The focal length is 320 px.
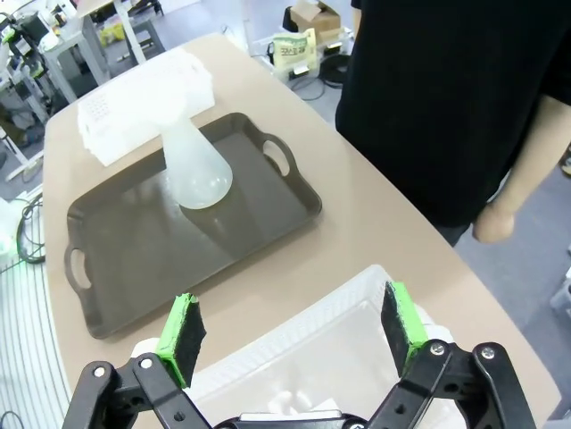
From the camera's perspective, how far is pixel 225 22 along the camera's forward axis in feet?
9.223

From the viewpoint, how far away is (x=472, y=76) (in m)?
0.334

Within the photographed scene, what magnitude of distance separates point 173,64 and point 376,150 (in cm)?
52.8

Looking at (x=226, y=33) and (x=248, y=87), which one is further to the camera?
(x=226, y=33)

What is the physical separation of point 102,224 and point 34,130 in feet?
8.693

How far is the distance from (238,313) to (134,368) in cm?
33.5

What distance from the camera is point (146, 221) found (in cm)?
49.9

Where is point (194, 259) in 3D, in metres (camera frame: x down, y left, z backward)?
(0.057, 0.134, -0.453)

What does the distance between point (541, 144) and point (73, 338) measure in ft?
2.527

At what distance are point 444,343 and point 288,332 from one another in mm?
271

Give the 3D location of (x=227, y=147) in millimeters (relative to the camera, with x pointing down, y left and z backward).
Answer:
(-130, 106, -566)

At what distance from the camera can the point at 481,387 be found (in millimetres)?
73

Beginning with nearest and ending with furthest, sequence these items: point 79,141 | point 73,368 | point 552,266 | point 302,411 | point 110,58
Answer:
point 302,411 < point 73,368 < point 79,141 < point 552,266 < point 110,58

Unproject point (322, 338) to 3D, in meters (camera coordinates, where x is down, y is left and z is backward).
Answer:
(0.146, -0.044, -0.380)

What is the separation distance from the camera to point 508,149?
0.387m

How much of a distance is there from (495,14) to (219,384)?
549 mm

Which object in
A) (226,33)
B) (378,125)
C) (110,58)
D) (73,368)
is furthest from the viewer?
(110,58)

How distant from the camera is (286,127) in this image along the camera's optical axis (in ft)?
1.922

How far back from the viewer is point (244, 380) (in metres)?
0.361

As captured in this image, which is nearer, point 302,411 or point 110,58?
point 302,411

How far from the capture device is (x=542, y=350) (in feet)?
3.365

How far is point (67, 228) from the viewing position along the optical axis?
0.518m

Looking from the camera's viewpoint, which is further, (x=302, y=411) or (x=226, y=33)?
(x=226, y=33)
